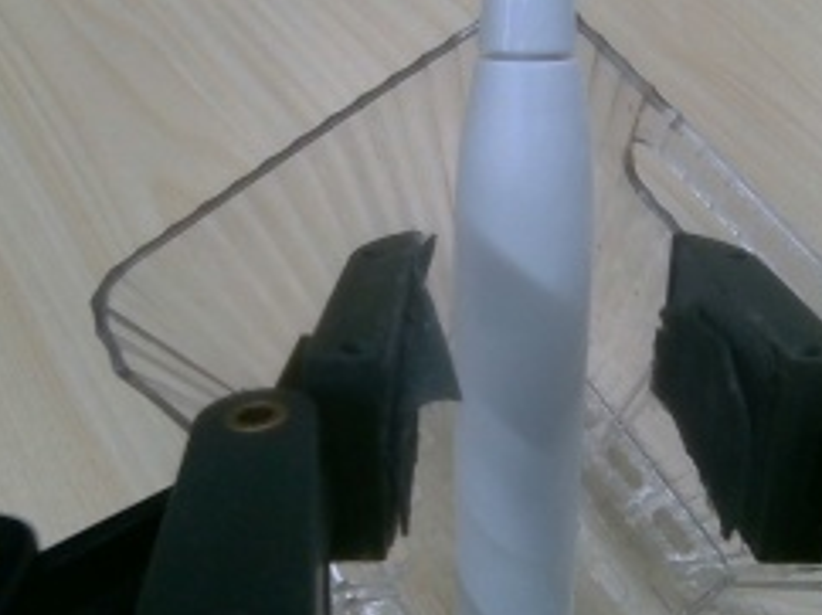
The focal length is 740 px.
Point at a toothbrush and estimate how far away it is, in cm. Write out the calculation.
Pixel: (524, 188)
Edge pixels: (456, 241), (589, 241)
Apparent span = 589 − 456 = 133 px
True span ≈ 1.9 cm
Distance = focal length × true span / apparent span = 740 × 1.9 / 133 = 10.6 cm
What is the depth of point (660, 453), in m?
0.203
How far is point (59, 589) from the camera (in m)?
0.062
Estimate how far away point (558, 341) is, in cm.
10.4
